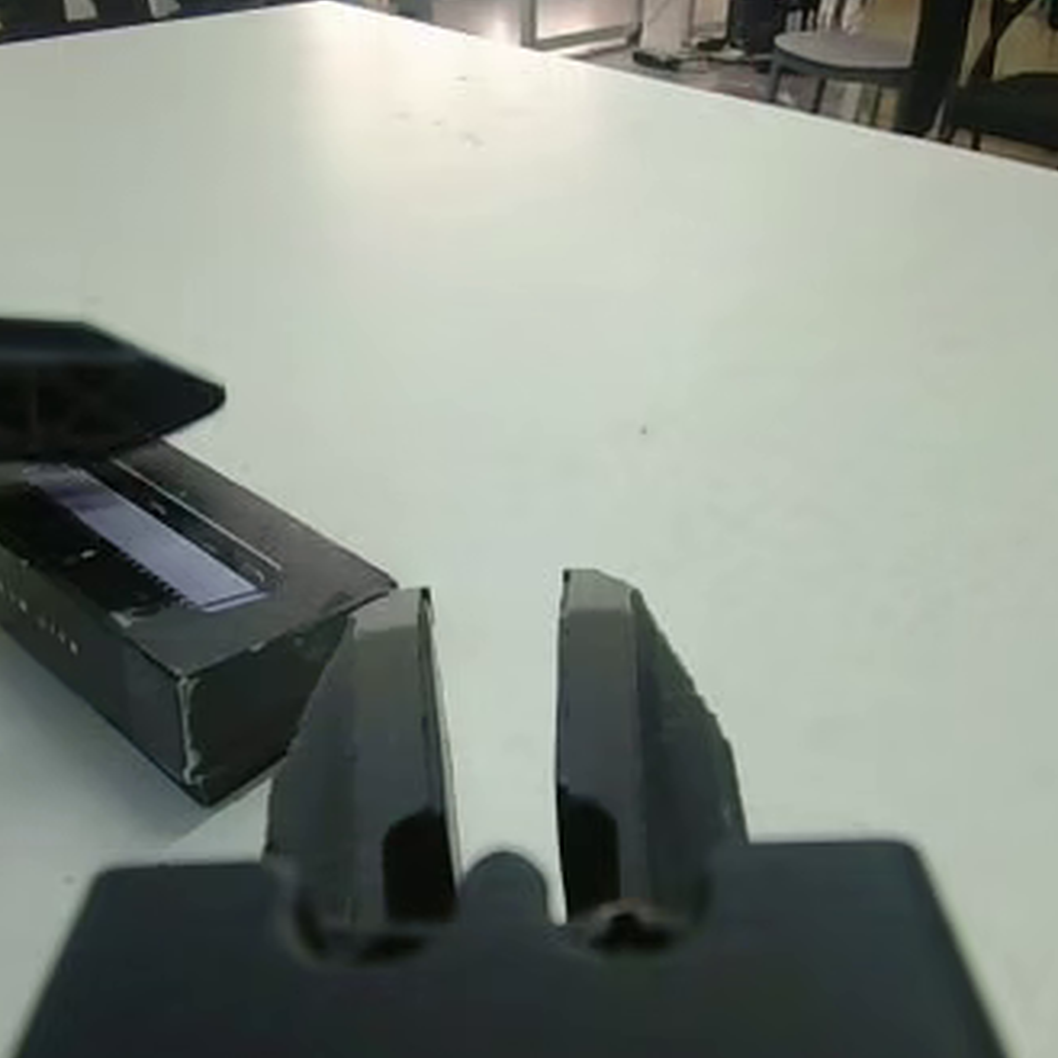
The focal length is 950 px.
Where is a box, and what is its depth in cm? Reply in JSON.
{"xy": [181, 602], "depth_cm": 19.5}
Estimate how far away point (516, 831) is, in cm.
19.4
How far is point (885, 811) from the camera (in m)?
0.199
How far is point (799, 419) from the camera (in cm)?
32.2
